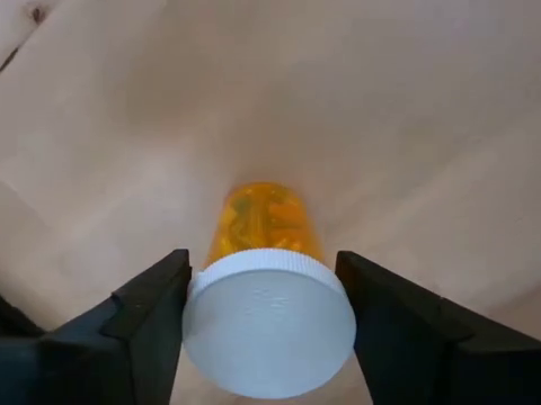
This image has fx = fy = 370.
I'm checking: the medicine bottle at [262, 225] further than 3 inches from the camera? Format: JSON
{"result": true}
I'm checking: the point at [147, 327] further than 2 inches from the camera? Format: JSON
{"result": true}
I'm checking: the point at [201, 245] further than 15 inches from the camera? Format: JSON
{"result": false}
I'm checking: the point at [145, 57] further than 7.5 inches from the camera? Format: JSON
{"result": false}
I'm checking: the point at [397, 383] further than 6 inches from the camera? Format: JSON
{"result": false}
